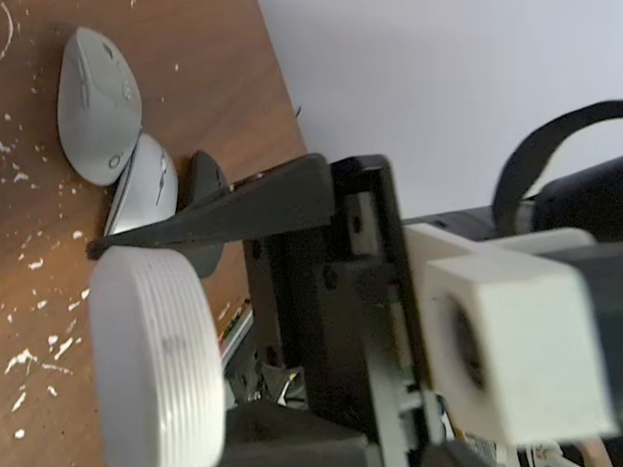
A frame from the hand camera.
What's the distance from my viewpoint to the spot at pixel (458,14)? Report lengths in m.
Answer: roughly 0.689 m
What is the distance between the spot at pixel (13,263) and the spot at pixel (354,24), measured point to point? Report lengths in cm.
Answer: roughly 54.2 cm
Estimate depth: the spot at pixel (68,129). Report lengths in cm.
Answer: roughly 33.6 cm
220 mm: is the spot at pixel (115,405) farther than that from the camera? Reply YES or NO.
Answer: NO
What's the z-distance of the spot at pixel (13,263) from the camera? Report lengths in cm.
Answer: roughly 29.8 cm
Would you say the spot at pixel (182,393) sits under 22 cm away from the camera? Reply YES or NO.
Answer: YES
